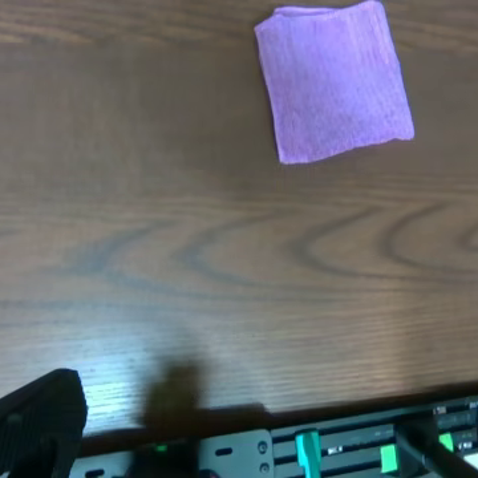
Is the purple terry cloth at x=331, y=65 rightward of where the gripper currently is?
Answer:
Yes.
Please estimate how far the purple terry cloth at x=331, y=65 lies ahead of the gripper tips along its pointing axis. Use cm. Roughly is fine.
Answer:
~40 centimeters.
